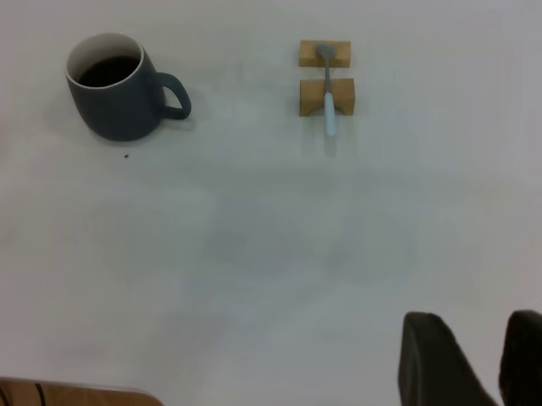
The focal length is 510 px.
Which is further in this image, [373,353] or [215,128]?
[215,128]

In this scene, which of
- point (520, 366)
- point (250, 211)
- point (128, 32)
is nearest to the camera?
point (520, 366)

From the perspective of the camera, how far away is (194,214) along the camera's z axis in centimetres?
53.5

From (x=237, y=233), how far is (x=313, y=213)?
82mm

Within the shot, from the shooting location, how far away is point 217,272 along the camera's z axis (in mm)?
503

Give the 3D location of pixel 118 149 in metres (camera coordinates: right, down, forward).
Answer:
(-0.165, -0.065, 0.575)

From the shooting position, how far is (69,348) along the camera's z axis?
1.542 ft

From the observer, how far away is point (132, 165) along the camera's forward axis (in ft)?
1.854

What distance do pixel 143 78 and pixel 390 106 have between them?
280mm

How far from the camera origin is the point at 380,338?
1.546 ft

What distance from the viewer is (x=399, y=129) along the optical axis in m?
0.585

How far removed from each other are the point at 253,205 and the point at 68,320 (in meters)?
0.210

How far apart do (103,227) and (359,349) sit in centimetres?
27.9

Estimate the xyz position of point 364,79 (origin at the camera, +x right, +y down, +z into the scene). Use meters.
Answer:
(0.118, -0.155, 0.622)

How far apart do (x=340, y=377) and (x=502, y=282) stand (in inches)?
7.21

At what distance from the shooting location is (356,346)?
46.8 centimetres

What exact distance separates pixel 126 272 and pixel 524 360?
17.04 inches

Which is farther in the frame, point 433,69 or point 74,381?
point 433,69

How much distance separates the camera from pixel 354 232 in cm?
52.3

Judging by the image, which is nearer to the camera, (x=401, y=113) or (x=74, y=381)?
(x=74, y=381)

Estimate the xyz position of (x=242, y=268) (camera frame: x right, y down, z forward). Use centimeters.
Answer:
(-2.3, 6.0, 50.5)

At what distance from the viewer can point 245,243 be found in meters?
0.518

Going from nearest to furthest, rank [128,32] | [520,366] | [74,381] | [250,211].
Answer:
[520,366] → [74,381] → [250,211] → [128,32]
